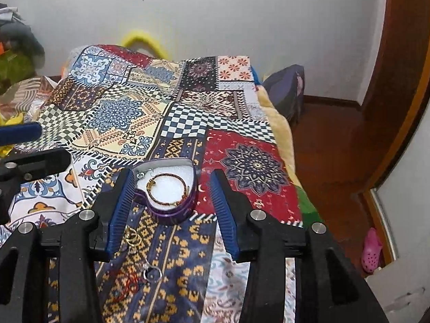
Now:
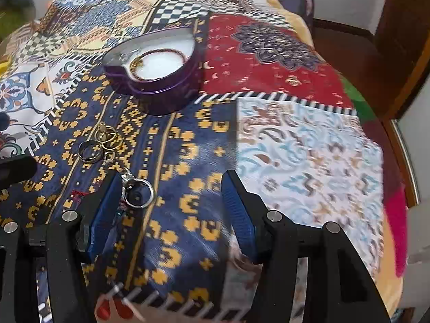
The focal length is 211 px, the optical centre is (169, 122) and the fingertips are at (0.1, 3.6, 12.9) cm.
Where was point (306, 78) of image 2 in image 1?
[269, 201]
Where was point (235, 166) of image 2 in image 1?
[210, 262]
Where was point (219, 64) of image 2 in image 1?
[208, 188]
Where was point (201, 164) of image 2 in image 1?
[190, 261]
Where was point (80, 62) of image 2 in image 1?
[101, 162]
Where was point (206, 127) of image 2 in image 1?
[196, 239]
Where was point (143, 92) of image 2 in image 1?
[157, 213]
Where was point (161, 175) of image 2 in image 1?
[166, 265]
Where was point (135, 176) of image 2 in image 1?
[150, 264]
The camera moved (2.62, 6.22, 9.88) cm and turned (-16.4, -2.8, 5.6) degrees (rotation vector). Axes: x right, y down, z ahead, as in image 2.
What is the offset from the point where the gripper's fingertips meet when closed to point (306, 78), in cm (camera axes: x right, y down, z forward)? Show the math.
In image 1: (269, 201)
Lens distortion: too large to triangulate
Estimated depth ≈ 17.2 cm
Right of the camera ≈ 13.5 cm
Down from the camera ≈ -4.3 cm
Offset = (right, down, depth) − fingertips = (13.5, -4.3, 17.2) − (0.1, 3.6, 12.9) = (13.4, -7.9, 4.3) cm
Between the fingers? no
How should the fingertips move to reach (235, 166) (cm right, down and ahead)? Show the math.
In image 1: (210, 262)
Lens distortion: too large to triangulate
Estimated depth ≈ 12.5 cm
Right of the camera ≈ 4.1 cm
Down from the camera ≈ 2.7 cm
Offset = (right, down, depth) − fingertips = (4.1, 2.7, 12.5) − (0.1, 3.6, 12.9) = (4.0, -0.9, -0.4) cm
Between the fingers? maybe
